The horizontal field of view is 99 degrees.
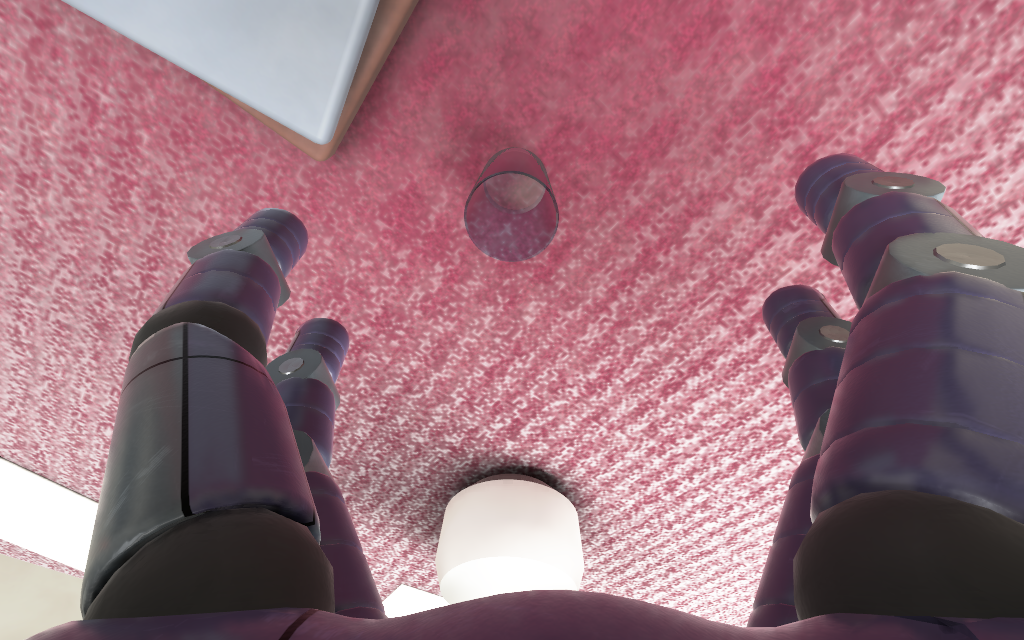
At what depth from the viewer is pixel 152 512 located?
4.6cm

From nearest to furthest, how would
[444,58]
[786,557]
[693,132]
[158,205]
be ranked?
[786,557], [444,58], [693,132], [158,205]

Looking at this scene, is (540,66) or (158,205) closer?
(540,66)

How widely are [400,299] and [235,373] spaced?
0.41m

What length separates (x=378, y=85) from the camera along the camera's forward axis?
36.0 centimetres

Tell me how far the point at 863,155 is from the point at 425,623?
0.49 meters

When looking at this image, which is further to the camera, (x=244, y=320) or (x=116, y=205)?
(x=116, y=205)

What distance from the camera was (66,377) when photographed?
1.833 feet

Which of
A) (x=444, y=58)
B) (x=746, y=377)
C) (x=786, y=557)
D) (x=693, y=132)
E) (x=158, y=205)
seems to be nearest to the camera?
(x=786, y=557)

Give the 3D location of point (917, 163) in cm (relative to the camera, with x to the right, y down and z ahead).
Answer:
(35.4, -13.7, 38.0)

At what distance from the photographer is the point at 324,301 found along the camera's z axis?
0.48 metres

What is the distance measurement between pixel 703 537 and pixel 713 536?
0.052ft

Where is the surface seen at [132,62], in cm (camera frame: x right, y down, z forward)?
(-31.1, -21.1, 35.6)

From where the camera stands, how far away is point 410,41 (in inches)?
13.45

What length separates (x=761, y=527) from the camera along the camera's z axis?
0.69 meters

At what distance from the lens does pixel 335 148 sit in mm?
375

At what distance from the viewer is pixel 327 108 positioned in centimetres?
32.4

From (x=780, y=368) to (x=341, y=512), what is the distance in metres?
0.54

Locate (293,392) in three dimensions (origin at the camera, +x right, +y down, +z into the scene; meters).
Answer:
(-0.066, 0.022, 0.131)

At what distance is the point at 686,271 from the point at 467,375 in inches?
10.86

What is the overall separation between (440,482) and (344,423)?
0.17 meters

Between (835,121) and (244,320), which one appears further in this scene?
(835,121)

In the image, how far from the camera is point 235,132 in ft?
1.26
